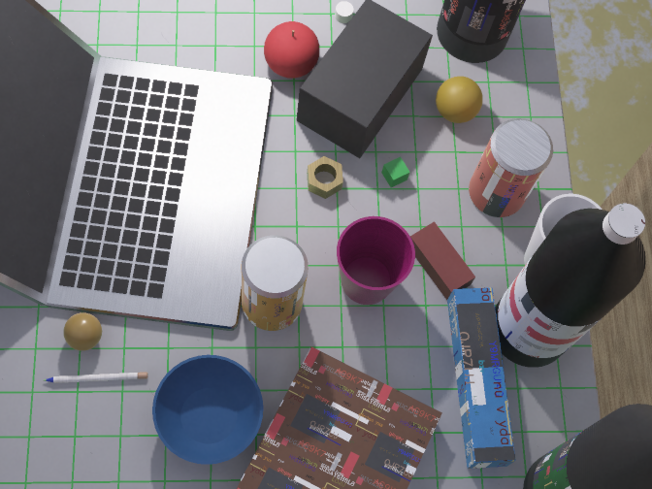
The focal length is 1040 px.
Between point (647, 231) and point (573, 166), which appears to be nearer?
point (647, 231)

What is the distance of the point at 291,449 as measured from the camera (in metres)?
1.050

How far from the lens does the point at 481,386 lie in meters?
1.077

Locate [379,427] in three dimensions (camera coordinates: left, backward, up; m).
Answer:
(-0.055, -1.065, -0.187)

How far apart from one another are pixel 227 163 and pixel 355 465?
0.367m

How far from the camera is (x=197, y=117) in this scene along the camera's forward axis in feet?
3.920

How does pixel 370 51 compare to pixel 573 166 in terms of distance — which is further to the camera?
pixel 573 166

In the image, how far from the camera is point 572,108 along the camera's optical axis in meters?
2.302

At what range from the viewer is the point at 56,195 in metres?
1.129

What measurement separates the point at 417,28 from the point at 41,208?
18.24 inches

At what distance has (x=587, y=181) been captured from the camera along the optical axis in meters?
2.240

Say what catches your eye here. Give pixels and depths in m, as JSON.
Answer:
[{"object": "box", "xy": [363, 78], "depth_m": 1.154}, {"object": "laptop", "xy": [92, 173], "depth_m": 1.159}, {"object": "bottle", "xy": [570, 283], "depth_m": 0.911}, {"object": "pen", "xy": [98, 377], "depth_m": 1.083}]

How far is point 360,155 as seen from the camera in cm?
119.6

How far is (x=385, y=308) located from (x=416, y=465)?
179mm

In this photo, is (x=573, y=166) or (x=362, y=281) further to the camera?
(x=573, y=166)

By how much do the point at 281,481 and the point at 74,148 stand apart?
43.6 centimetres

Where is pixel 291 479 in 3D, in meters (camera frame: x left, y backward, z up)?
(0.034, -1.039, -0.235)

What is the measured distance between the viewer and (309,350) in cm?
108.8
